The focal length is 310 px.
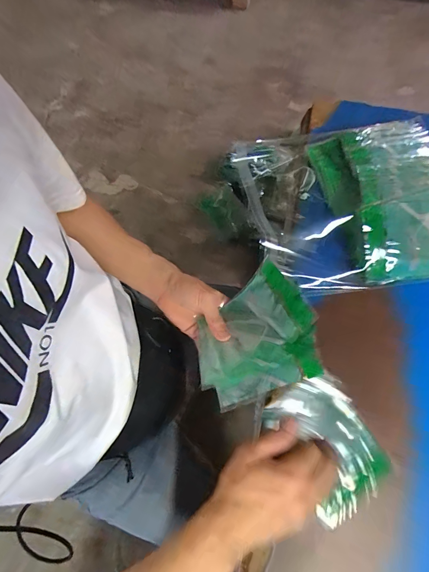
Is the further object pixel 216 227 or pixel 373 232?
pixel 216 227

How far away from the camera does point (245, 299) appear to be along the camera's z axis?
0.426 metres

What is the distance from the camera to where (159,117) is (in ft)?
5.442

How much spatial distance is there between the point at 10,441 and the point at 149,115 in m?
1.771

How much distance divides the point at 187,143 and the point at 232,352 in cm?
144.8

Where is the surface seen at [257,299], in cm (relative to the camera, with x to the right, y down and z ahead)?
(5.7, 1.8, 41.1)

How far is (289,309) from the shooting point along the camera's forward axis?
0.370 meters

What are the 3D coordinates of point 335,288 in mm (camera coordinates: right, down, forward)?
(169, 3, 432)

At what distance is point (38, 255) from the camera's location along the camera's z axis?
0.275 meters

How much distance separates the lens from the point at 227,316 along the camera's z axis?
433mm

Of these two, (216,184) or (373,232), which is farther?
(216,184)

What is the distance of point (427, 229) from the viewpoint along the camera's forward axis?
1.381 feet

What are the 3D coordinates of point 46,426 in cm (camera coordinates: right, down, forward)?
(-17.5, 14.6, 32.2)

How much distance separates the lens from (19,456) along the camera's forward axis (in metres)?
0.304

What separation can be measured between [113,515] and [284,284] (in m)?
0.484

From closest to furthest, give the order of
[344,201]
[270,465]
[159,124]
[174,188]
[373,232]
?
[270,465], [373,232], [344,201], [174,188], [159,124]

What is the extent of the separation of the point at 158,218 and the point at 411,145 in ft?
3.524

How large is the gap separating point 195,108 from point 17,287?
1651 mm

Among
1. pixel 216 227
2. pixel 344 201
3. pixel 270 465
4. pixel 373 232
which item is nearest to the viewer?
pixel 270 465

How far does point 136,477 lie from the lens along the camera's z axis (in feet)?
1.744

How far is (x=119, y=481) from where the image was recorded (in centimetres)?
52.1

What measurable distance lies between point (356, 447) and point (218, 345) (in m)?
0.207
